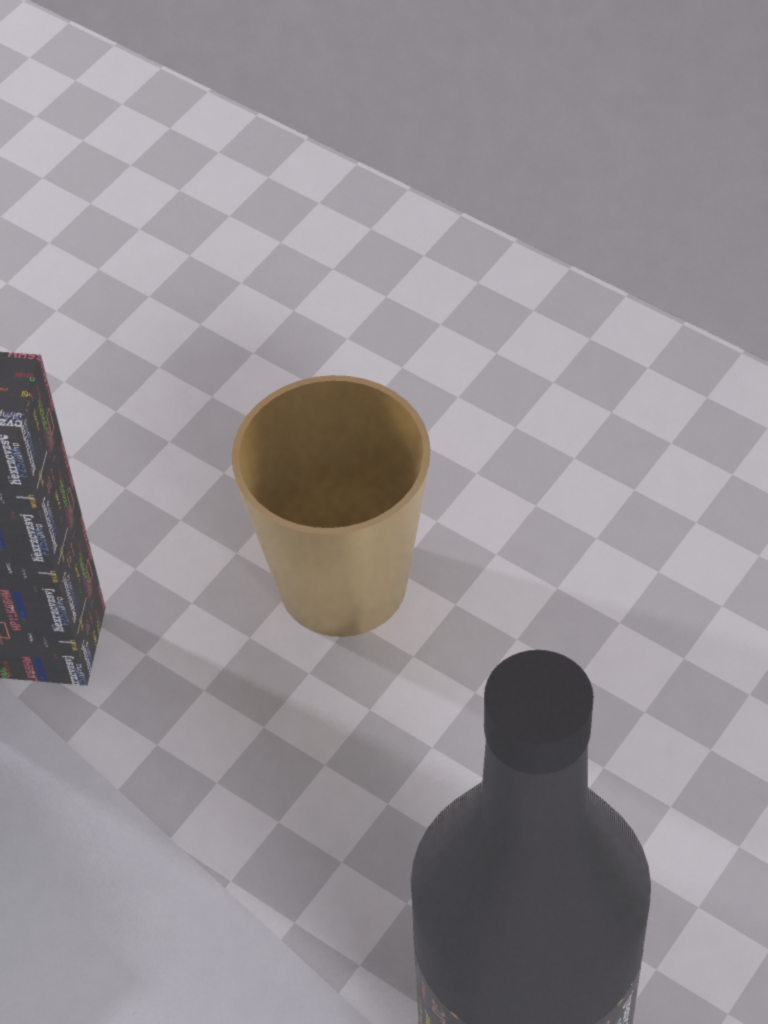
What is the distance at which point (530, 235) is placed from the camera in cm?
221.6

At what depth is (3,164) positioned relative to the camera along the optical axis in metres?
1.143

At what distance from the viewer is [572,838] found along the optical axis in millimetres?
637

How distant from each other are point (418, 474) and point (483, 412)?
127 millimetres

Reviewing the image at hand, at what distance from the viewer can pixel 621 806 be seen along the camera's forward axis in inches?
35.85

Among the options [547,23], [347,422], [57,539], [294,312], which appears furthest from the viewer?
[547,23]

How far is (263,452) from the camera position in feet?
3.057

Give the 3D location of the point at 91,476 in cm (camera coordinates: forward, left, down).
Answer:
(102.1, 13.8, -1.7)

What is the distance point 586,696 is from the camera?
23.33 inches

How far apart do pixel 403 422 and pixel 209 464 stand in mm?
137

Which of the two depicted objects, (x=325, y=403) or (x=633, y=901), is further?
(x=325, y=403)

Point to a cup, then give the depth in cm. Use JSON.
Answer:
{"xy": [334, 481], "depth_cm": 96.9}

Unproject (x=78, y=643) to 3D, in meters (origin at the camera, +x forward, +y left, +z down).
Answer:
(0.929, 0.131, 0.056)

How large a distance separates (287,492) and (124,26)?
1.573 meters

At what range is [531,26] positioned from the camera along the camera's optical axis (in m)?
2.397

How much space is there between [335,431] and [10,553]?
158mm

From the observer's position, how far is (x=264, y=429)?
925 mm

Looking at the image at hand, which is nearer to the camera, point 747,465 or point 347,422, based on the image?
point 347,422
